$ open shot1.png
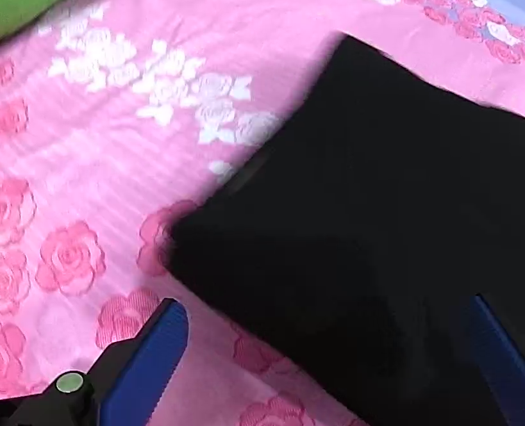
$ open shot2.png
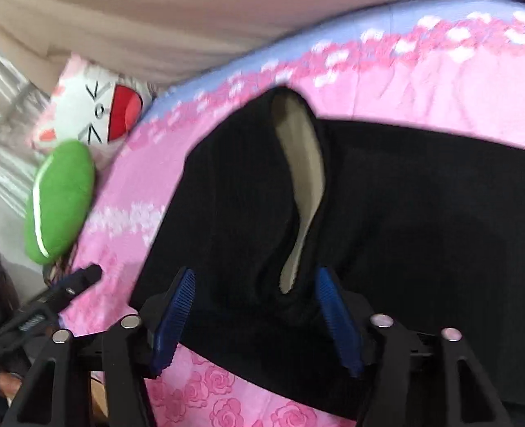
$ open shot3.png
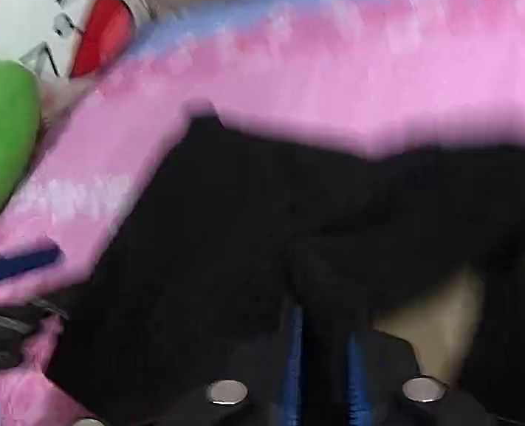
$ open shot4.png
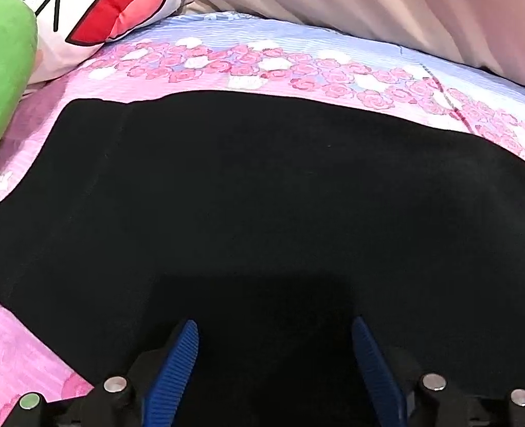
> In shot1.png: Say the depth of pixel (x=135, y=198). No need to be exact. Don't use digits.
Seven inches.
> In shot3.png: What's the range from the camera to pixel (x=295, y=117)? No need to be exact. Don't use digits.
Fifteen inches.
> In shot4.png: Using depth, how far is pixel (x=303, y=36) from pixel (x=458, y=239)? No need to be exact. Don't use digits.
Fifteen inches.
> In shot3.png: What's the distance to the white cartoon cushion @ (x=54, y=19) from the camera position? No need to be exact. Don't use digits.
Thirty inches.
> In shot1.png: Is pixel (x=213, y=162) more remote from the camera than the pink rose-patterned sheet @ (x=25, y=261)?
Yes.
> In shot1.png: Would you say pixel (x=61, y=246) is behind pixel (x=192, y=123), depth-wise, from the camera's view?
No.
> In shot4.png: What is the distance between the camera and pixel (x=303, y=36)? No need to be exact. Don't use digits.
Sixteen inches.
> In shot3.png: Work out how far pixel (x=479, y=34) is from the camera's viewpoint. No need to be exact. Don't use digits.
Twelve inches.
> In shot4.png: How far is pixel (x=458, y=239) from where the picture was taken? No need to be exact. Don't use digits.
Six inches.
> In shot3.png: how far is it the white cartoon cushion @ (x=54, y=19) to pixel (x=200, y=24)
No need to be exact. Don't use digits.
Twelve inches.
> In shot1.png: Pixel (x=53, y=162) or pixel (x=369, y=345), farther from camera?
Pixel (x=53, y=162).
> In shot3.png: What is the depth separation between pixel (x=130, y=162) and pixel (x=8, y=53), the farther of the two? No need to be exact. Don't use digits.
Thirteen inches.
